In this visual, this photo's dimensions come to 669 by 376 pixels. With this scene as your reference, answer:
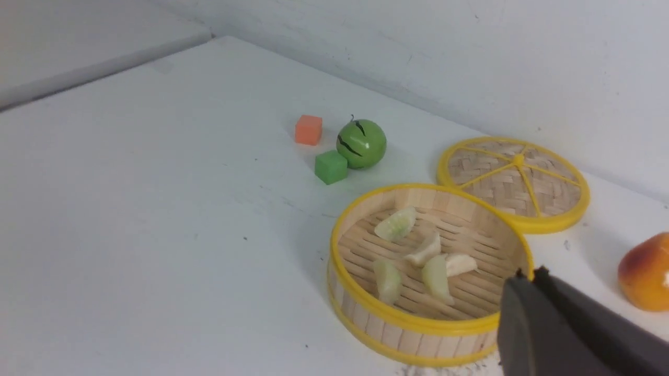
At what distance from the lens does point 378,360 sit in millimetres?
479

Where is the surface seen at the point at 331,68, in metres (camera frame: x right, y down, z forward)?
(-0.027, -0.272, 1.003)

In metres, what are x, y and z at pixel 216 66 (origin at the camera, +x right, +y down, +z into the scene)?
(-0.269, -0.277, 1.004)

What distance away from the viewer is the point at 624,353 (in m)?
0.080

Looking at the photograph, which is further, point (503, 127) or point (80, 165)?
point (503, 127)

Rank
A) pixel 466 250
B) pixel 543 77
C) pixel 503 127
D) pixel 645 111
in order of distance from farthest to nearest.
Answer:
pixel 503 127, pixel 543 77, pixel 645 111, pixel 466 250

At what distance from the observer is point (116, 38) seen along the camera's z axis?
1.056 m

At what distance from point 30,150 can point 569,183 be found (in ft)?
2.669

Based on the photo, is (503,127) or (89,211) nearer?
(89,211)

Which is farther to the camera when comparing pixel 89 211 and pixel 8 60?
pixel 8 60

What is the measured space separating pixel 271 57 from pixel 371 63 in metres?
0.248

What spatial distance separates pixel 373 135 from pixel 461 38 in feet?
0.837

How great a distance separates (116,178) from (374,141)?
0.376 meters

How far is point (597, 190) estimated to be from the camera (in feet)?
2.358

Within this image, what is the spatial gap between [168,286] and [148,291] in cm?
2.2

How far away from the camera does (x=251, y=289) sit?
0.540 metres

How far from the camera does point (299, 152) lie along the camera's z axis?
764 millimetres

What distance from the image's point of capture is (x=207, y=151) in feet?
2.479

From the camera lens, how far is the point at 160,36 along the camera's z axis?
108.0cm

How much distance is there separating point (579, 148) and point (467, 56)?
23.7cm

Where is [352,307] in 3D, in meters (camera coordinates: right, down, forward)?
(0.008, 0.112, 0.480)

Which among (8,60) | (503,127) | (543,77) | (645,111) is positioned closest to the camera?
(645,111)

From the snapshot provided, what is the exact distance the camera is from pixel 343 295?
0.486 meters
